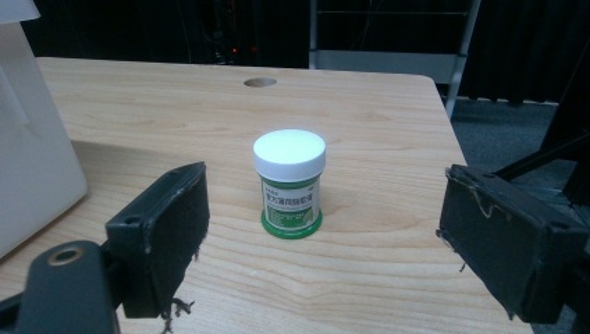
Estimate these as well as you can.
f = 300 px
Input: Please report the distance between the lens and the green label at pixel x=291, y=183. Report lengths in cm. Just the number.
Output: 16.2
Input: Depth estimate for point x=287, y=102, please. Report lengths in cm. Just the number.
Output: 38.3
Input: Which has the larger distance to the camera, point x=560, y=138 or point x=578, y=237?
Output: point x=560, y=138
